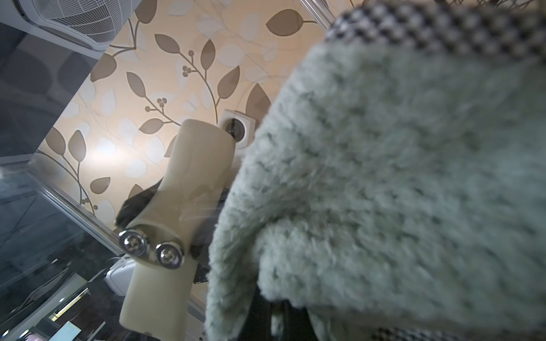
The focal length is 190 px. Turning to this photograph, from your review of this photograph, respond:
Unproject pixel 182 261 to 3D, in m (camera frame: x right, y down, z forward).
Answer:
(-0.057, 0.053, 0.117)

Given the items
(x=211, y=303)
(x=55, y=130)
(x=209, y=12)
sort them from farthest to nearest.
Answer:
(x=55, y=130) > (x=209, y=12) > (x=211, y=303)

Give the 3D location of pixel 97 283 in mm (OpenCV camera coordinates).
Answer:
(-323, 196, 345)

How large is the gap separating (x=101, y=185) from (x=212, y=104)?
0.505m

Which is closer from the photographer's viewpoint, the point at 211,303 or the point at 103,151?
the point at 211,303

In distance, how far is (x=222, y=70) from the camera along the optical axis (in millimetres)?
649

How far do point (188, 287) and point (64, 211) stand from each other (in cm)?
89.5

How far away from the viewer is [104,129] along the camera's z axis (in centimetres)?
67.4

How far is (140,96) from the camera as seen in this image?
656 millimetres

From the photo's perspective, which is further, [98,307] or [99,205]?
[99,205]

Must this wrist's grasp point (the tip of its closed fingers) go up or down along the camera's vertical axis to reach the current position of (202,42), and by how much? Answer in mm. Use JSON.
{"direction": "up", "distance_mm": 437}

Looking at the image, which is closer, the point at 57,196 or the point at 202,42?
the point at 202,42

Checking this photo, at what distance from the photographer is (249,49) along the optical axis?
25.19 inches

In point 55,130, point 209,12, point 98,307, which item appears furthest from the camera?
point 55,130

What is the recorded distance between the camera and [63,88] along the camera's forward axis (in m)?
0.646

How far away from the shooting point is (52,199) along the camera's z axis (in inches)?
27.09

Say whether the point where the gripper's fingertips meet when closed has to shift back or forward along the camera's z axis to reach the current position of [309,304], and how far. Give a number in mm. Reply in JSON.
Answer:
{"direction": "back", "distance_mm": 21}

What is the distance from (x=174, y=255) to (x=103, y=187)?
0.835 meters

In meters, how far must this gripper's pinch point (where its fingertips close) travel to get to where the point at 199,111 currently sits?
0.676

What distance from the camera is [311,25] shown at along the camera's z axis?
24.85 inches

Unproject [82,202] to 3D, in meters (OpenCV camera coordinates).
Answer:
(-0.729, 0.121, 0.721)

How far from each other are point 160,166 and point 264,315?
76.3 centimetres

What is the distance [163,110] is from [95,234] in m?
0.508

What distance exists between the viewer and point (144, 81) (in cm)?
64.8

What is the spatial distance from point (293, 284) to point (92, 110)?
0.898 m

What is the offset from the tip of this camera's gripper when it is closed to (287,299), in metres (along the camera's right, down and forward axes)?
(0.004, -0.006, -0.026)

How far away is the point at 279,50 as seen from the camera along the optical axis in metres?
0.642
